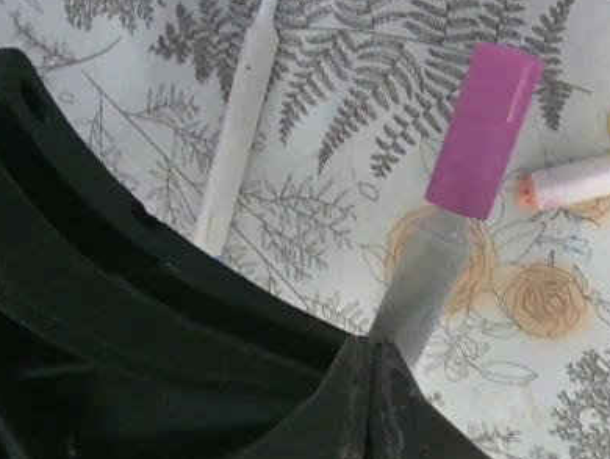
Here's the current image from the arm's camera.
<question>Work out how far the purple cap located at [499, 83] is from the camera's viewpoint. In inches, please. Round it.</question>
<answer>Maybe 5 inches.</answer>
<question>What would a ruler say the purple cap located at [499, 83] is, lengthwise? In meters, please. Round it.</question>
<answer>0.03 meters, roughly.</answer>
